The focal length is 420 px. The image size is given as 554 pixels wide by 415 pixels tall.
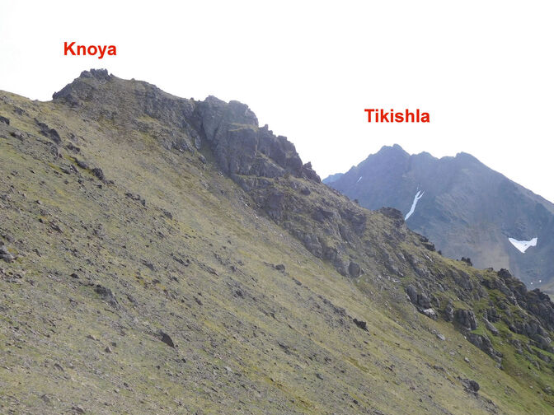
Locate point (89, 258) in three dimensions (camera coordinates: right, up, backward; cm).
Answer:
(-1831, -496, -4134)

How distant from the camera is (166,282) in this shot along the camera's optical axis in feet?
160

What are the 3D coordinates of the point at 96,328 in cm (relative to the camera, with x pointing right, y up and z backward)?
(-1315, -885, -3077)

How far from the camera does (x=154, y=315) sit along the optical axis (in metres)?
38.8

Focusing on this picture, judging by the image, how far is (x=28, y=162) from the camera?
186 feet

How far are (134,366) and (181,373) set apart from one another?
4.11 meters

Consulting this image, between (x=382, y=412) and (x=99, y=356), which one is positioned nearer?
(x=99, y=356)

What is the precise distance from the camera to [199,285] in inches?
2154

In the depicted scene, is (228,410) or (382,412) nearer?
(228,410)

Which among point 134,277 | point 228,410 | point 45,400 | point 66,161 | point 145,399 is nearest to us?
point 45,400

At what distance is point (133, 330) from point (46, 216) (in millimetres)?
17939

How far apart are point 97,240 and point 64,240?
6189 millimetres

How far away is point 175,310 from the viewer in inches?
1665

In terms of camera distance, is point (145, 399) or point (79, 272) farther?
point (79, 272)

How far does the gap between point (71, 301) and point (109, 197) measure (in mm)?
34550

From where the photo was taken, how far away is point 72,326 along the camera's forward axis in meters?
29.3

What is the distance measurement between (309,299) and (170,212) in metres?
30.7

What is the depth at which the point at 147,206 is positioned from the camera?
240 ft

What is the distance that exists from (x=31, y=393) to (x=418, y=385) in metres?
63.7

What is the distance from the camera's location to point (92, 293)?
3540 centimetres

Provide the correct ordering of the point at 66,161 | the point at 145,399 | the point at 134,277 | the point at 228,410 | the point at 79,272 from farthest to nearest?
the point at 66,161
the point at 134,277
the point at 79,272
the point at 228,410
the point at 145,399

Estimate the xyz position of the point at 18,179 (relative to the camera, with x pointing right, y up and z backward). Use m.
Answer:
(-29.68, 3.25, -48.71)

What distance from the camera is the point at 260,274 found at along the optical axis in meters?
76.7
